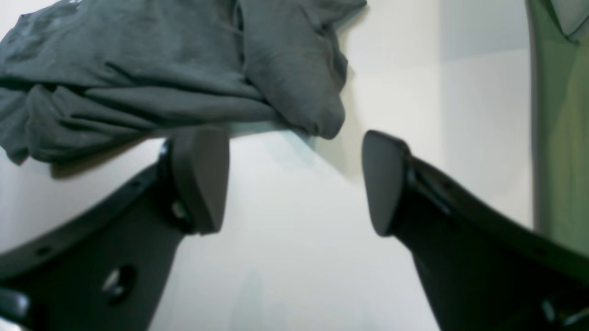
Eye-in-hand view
Depth comparison of point <117, 207> and the t-shirt at <161, 78>: the farther is the t-shirt at <161, 78>.
The distance from the camera to point <148, 24> exceeds that to point <395, 253> by 4.5cm.
Comparing point <468, 199> and point <208, 99>, the more distant object is point <208, 99>.
From the viewpoint of this photo, point <128, 258> is 6.2cm away.
A string stretched from point <83, 81> to point <128, 258> would measure 28.3cm.
Straight-line distance, point <148, 24> to the t-shirt at <161, 78>: 7.0cm.
The vector from point <117, 207> to point <468, 199> has a length of 8.9cm.
